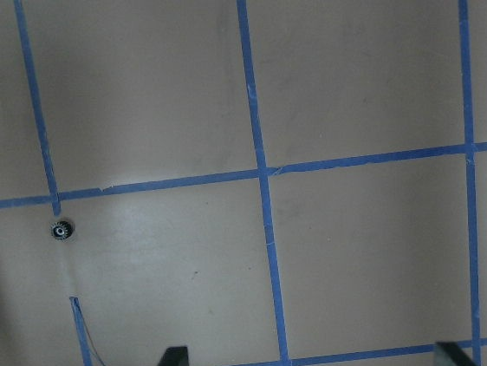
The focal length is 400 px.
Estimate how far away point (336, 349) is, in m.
0.499
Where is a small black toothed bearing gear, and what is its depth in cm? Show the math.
Position in the image: (62, 229)
Opposite edges: (51, 230), (73, 230)
Size in pixels = 73 − 51 = 22 px
Real size ≈ 2.5 cm
Depth = focal length × real size ÷ size in pixels = 400 × 2.5 ÷ 22 = 45.5 cm
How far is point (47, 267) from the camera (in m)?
0.484
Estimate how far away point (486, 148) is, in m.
0.458
